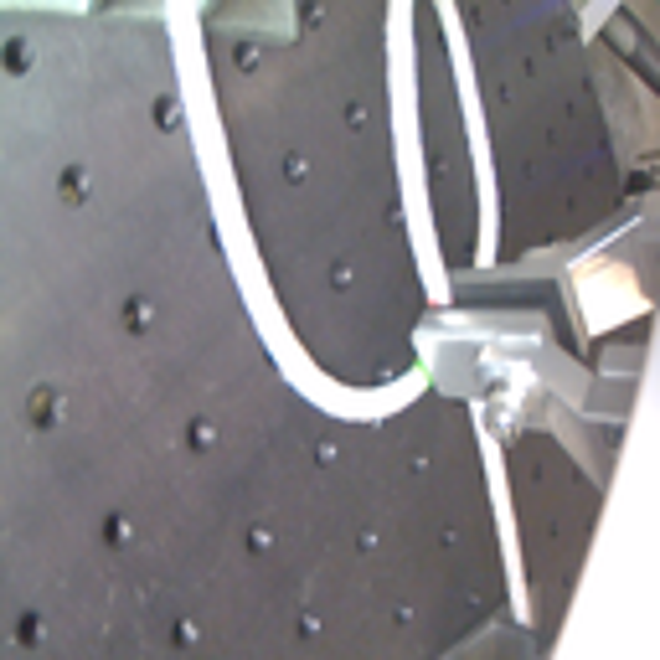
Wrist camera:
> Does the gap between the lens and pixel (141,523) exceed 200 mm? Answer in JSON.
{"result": false}
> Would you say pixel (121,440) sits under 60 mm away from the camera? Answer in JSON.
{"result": false}
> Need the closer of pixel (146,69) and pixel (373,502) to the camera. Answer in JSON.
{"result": "pixel (146,69)"}
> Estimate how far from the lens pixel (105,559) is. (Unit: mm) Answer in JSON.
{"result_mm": 106}
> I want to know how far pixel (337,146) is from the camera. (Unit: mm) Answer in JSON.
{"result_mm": 144}
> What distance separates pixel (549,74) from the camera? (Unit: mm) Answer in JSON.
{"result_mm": 213}
